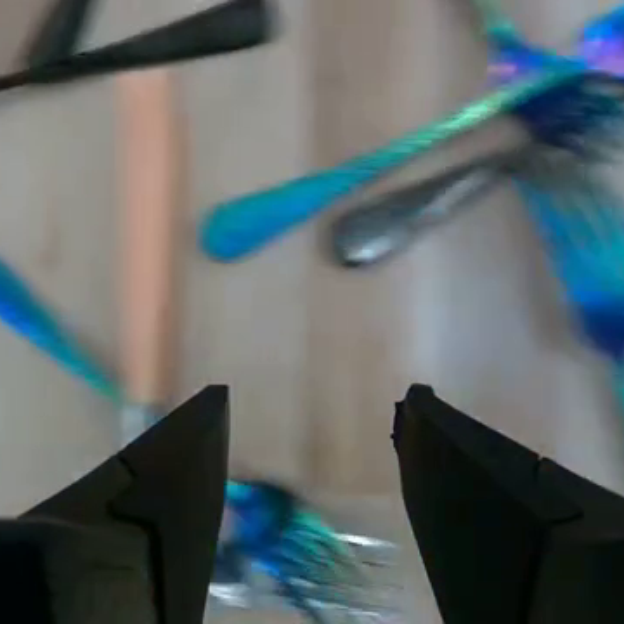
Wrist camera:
the blue fork @ x=600, y=250 offset from gripper (L/R)	right: 10.3 cm
remaining stroke from the gripper tips to the blue fork @ x=600, y=250	8.3 cm
